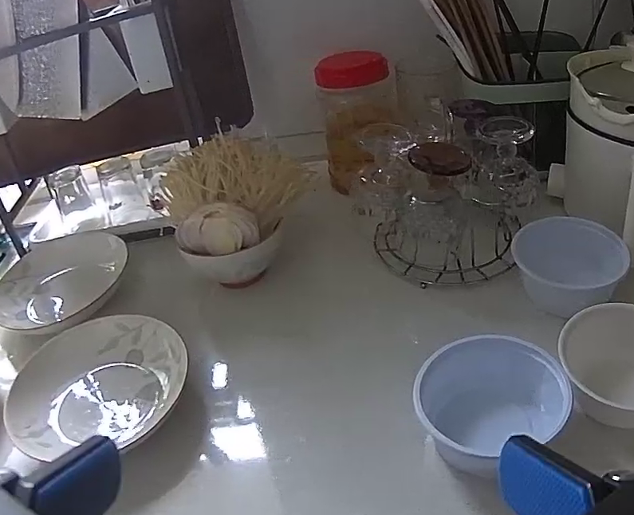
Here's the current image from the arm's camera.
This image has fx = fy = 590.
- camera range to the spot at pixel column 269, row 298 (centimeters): 61.7
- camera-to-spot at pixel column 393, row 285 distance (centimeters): 60.6
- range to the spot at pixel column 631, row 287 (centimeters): 54.6
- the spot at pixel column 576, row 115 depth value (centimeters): 57.8
